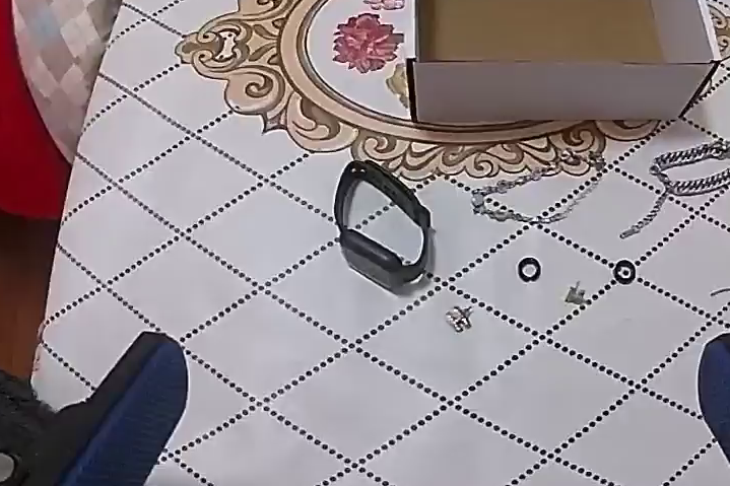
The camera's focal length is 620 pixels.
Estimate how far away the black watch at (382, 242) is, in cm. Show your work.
Real span ≈ 6.7 cm
Endpoints: (382, 168), (382, 286)
Span in pixels = 286 - 168 = 118 px
Distance = focal length × real span / span in pixels = 620 × 6.7 / 118 = 35.2 cm
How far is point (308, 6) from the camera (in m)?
0.418
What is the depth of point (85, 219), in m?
0.350
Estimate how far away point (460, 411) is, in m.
0.311
